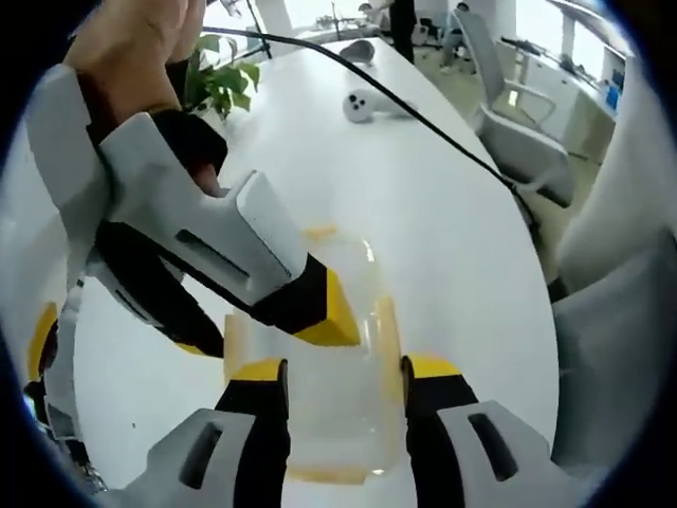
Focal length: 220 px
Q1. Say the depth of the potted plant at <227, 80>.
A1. 30.2 cm

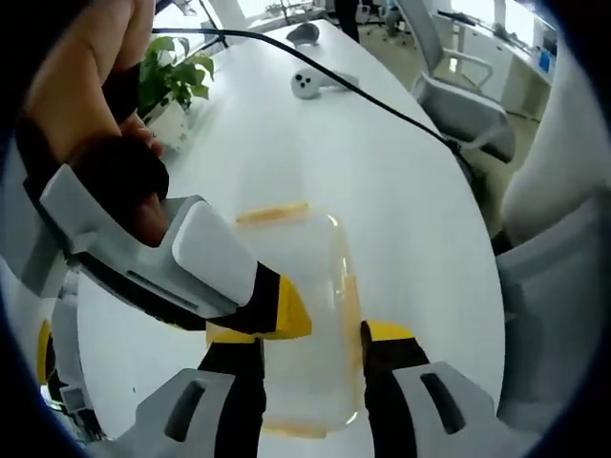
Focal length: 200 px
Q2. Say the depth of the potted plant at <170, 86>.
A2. 27.9 cm

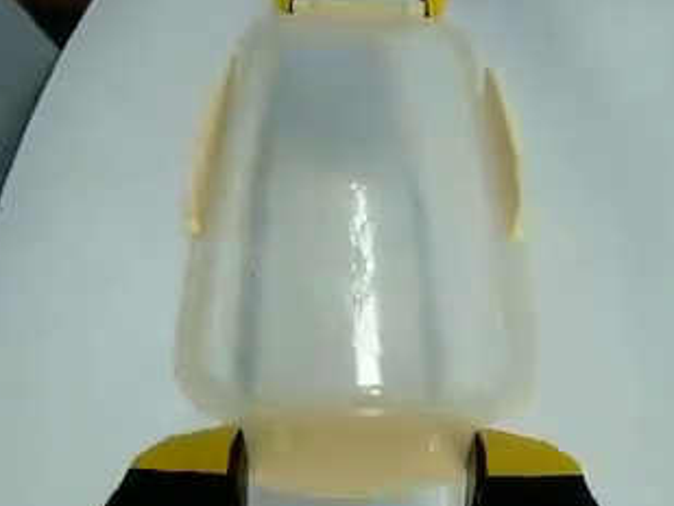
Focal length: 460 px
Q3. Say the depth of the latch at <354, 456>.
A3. 11.3 cm

